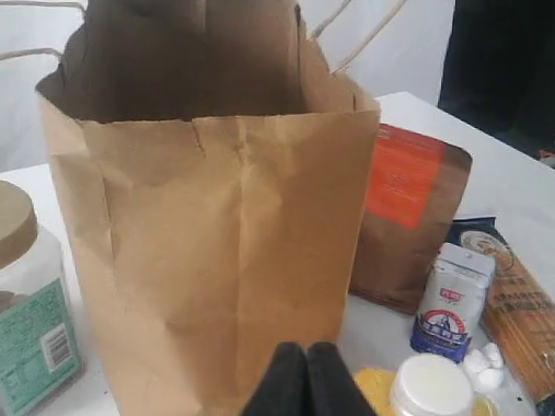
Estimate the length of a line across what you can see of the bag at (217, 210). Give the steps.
Physical span ≈ 16.2 cm
Endpoints: (69, 235), (365, 187)
Span in the image = √((365 − 69)² + (235 − 187)²) = 300 px
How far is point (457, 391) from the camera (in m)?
0.274
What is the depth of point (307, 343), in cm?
35.8
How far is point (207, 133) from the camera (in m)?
0.249
